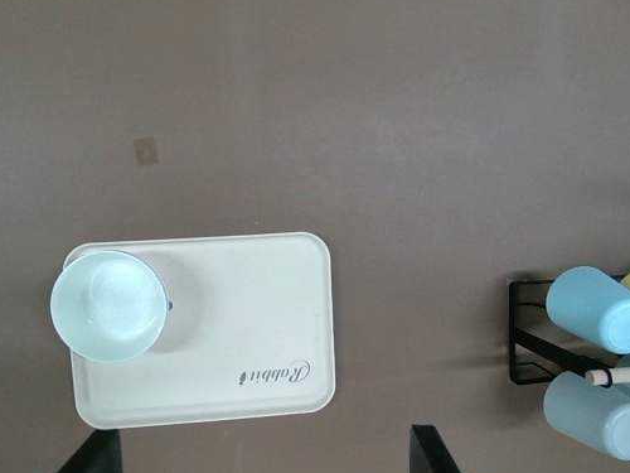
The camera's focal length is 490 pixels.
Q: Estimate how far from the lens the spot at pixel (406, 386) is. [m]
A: That's 0.613m.
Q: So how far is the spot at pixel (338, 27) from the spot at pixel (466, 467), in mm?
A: Somewhere around 573mm.
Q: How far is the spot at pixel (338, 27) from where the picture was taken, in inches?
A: 22.7in, roughly.
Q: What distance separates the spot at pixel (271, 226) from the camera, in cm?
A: Around 58.0cm.
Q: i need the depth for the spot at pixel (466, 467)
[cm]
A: 63.0cm.
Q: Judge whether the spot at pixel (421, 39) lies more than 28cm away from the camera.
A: Yes.
